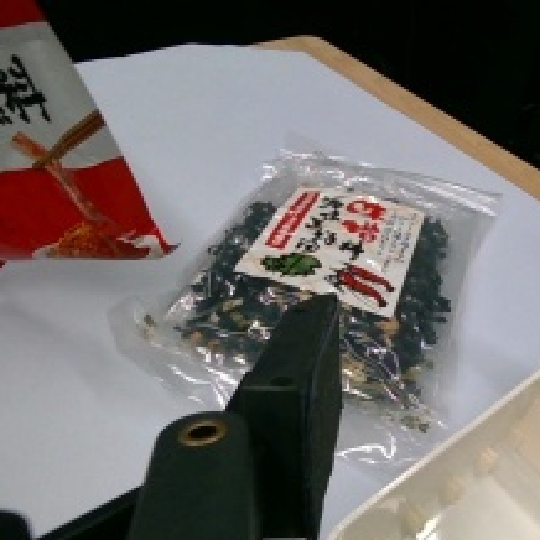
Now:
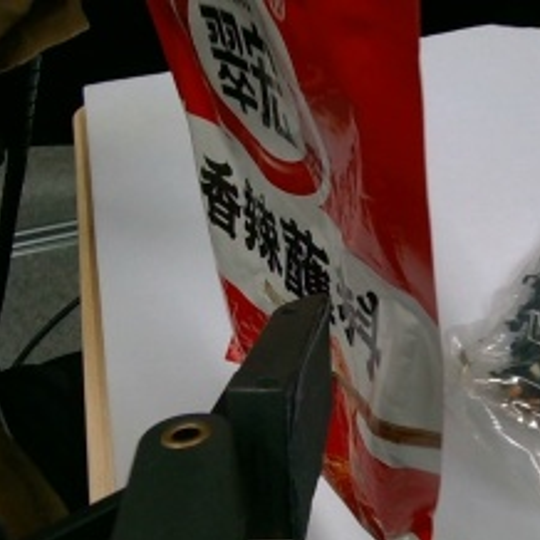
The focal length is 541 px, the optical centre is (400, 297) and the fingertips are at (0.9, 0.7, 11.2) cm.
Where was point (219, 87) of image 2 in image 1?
out of view
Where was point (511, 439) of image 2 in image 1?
[193, 378]
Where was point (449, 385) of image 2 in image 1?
[133, 344]
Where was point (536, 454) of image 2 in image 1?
[217, 384]
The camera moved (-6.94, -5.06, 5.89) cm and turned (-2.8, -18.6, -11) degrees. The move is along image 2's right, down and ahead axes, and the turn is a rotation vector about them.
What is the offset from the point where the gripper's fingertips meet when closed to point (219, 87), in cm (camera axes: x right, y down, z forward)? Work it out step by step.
Same point in image 1: out of view, so can't triangulate
Depth by eye ≈ 12.9 cm
Right of the camera = (x − centre x) × depth / focal length = (219 − 400) × 12.9 / 541 = -4.3 cm
Down from the camera = (y − centre y) × depth / focal length = (87 − 297) × 12.9 / 541 = -5.0 cm
From the fingertips = (right, down, depth) − fingertips = (-4.3, -5.0, 12.9) − (0.9, 0.7, 11.2) = (-5.2, -5.7, 1.7) cm
If I closed now, would that point be between the fingertips? no
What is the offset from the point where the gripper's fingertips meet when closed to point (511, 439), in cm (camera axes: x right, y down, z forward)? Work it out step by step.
Same point in image 1: (193, 378)
Lens distortion: small
Corrected for the turn = (193, 378) rotated by (2.8, 18.6, 11) degrees = (369, 325)
Parallax in x = 369 − 511 = -142 px
Pixels from centre = 369 − 400 = -31 px
Depth = (focal length × move right − pixels from centre × move ahead) / parallax = (541 × (-6.94) − (-31) × 5.89) / (-142) = (-3754.54 − (-182.59)) / (-142) = -3571.95 / (-142) = 25.2 cm
Right of the camera = (x − centre x) × depth / focal length = (511 − 400) × 25.2 / 541 = 5.2 cm
Down from the camera = (y − centre y) × depth / focal length = (439 − 297) × 25.2 / 541 = 6.6 cm
From the fingertips = (right, down, depth) − fingertips = (5.2, 6.6, 25.2) − (0.9, 0.7, 11.2) = (4.3, 5.9, 14.0) cm
If I closed now, would that point be between the fingertips? no
